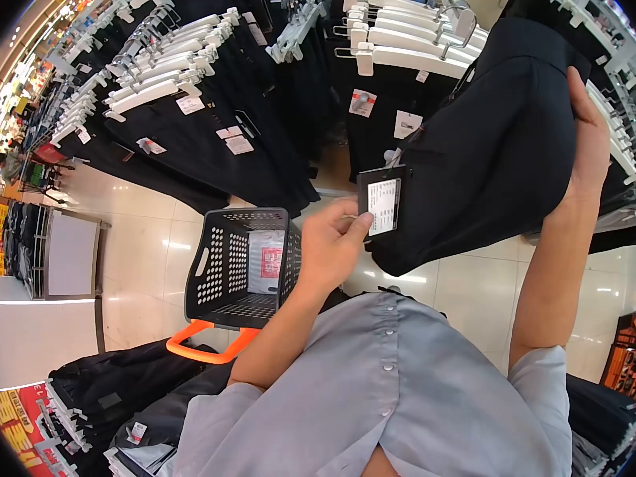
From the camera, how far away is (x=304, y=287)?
27.2 centimetres

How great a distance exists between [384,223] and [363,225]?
0.041 meters

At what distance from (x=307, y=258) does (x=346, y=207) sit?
0.231 ft

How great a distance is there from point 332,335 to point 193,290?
0.736 metres

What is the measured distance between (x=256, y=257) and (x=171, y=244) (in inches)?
29.50

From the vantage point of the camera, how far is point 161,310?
5.102 feet

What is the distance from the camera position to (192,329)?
0.698 m

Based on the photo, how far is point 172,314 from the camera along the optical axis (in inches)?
60.76

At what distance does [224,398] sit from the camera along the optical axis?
25.9cm

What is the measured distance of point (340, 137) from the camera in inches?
52.11

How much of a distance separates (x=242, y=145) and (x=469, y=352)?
2.019ft

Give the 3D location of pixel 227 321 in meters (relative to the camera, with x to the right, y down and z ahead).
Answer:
(-0.345, 0.313, 0.844)

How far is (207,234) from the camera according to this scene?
966 mm

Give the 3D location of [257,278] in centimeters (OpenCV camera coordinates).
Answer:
(-33.4, 21.8, 131.2)

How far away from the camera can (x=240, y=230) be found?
49.80 inches

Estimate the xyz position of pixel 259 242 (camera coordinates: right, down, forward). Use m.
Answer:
(-0.334, 0.024, 1.375)

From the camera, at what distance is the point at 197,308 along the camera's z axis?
862 millimetres

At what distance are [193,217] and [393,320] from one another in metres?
1.590
